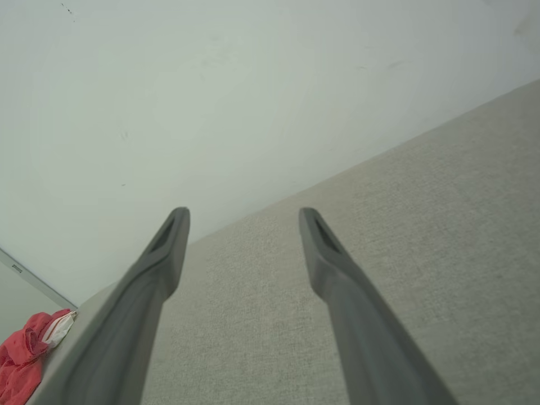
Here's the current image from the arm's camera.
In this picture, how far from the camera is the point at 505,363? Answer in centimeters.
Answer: roughly 17.1 cm
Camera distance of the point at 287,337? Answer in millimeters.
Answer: roughly 254 mm
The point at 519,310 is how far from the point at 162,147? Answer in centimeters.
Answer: roughly 62.9 cm
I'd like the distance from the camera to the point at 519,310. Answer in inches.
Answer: roughly 7.4 in
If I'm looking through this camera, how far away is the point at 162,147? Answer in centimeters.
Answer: roughly 61.9 cm
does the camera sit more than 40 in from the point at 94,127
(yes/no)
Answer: no
